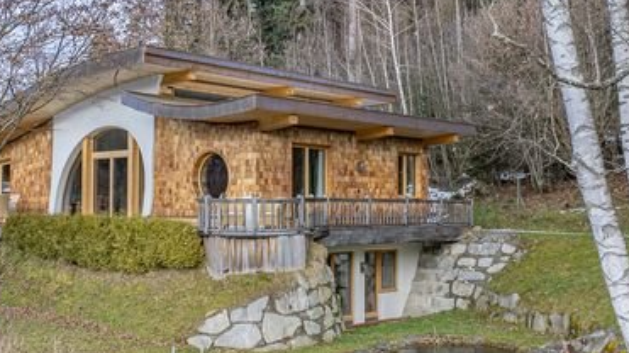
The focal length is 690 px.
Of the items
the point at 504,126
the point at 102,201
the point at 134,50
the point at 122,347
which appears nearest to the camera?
the point at 122,347

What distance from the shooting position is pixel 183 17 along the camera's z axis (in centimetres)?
2447

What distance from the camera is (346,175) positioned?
14.5 meters

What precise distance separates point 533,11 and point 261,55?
10732 millimetres

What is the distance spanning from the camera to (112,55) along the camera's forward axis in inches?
496

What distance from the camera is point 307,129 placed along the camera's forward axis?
13600 millimetres

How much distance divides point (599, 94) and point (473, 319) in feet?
20.6

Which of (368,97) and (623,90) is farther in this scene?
(368,97)

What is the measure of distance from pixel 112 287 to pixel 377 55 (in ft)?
44.5

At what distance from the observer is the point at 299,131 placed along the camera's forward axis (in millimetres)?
13397

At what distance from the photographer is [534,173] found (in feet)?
66.1

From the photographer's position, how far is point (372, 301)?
1474 cm

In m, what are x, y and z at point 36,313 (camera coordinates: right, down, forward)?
(-5.18, 2.54, 12.65)

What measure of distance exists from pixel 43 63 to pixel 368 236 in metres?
6.73

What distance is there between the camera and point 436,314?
1494cm

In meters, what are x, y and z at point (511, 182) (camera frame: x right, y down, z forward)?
(6.21, 0.18, 22.20)

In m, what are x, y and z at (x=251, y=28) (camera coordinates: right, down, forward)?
(-2.34, -5.50, 25.32)

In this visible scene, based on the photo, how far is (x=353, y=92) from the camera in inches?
645

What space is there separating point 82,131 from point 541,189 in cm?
1307

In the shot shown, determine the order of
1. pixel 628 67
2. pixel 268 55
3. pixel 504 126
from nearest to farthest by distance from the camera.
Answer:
1. pixel 628 67
2. pixel 504 126
3. pixel 268 55

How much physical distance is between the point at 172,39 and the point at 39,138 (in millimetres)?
8277

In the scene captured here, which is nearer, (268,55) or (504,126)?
(504,126)

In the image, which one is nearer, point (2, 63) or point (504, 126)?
point (2, 63)
